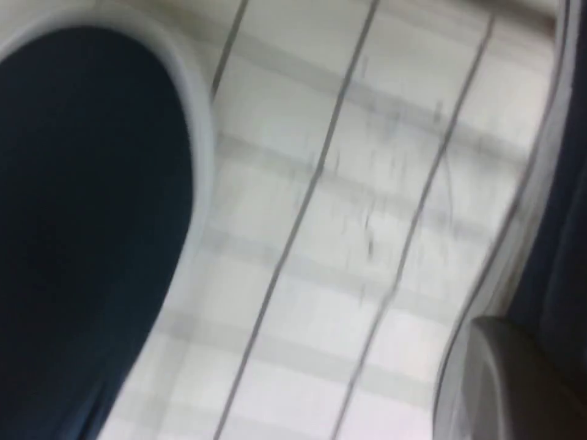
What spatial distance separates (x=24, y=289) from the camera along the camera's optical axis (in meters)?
0.215

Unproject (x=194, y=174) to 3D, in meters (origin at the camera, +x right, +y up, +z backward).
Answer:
(-0.040, 0.019, -0.226)

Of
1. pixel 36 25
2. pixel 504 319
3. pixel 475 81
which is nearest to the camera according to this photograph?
pixel 504 319

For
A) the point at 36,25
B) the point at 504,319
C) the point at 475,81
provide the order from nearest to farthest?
the point at 504,319 → the point at 36,25 → the point at 475,81

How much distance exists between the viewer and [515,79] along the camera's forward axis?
24.1 cm

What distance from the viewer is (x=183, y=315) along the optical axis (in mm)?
235

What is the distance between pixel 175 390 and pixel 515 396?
18.2cm

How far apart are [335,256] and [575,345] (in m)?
0.150

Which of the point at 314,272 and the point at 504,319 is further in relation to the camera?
the point at 314,272

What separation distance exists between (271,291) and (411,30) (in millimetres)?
124

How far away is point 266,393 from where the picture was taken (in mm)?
245

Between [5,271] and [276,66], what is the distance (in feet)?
0.435

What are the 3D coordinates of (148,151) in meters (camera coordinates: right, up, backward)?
(-0.056, 0.026, -0.215)

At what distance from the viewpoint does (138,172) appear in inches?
8.44

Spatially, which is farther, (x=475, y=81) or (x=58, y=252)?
(x=475, y=81)

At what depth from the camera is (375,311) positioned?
0.807ft

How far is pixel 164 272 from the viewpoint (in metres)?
0.222

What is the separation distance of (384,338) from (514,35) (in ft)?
0.468

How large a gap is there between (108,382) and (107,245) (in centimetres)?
5.8

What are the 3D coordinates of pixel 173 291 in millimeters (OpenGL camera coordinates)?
(-50, -30, -233)

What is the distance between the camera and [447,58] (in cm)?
23.6

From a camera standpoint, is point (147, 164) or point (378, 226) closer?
point (147, 164)

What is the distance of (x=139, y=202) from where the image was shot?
216mm
